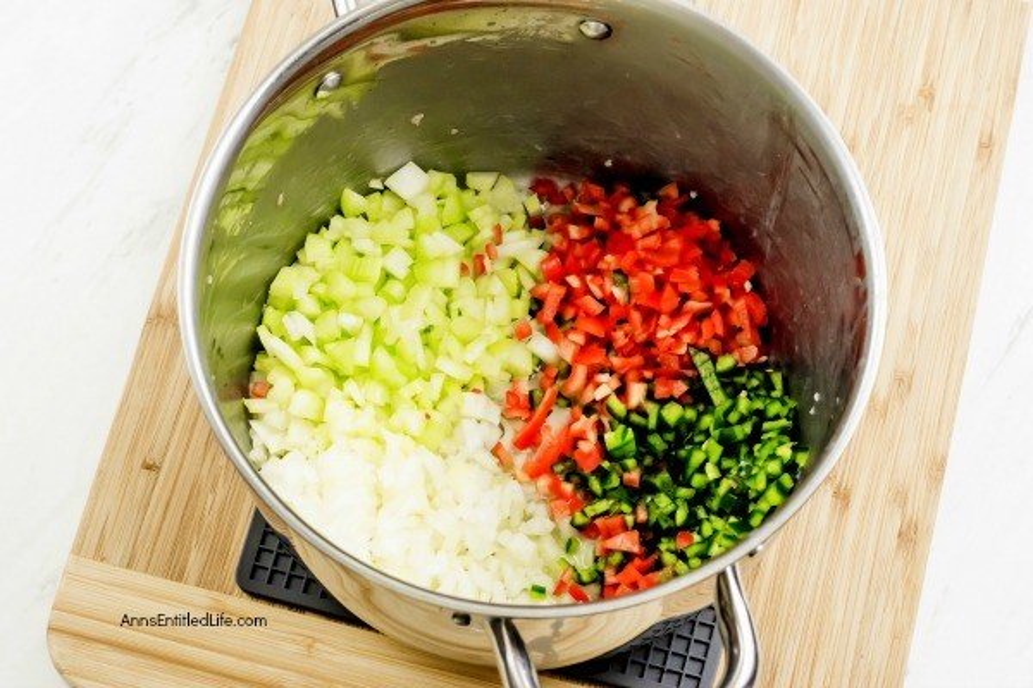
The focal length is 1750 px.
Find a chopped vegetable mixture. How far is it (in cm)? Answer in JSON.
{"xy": [520, 386], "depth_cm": 70.6}
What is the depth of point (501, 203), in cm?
74.0
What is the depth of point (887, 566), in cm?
70.1
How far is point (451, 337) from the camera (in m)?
0.709
